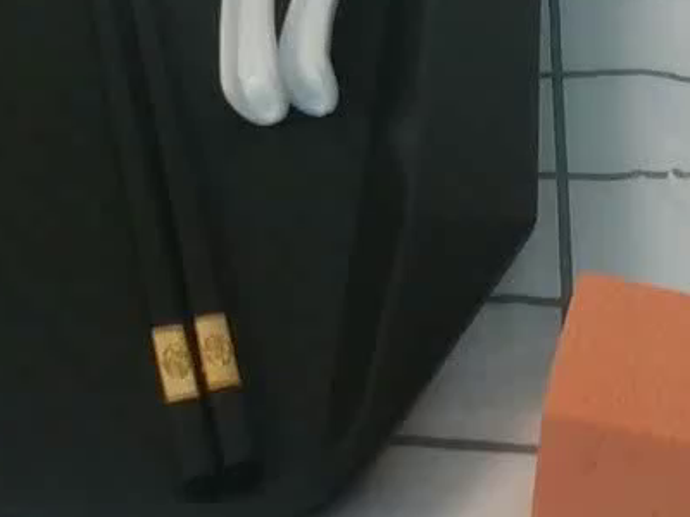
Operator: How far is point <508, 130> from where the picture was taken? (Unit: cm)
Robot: 31.8
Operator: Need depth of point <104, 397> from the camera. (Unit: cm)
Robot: 30.3
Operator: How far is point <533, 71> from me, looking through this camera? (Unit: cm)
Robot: 33.3
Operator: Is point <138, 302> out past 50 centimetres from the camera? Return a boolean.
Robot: False
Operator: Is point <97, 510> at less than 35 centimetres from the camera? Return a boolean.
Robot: True
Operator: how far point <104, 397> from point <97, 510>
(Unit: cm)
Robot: 3.2
